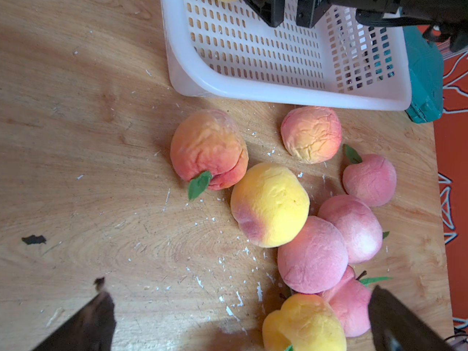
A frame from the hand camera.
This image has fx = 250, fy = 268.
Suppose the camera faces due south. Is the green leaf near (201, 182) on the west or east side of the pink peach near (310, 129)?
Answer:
east
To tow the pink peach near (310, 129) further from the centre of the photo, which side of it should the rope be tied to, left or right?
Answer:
right
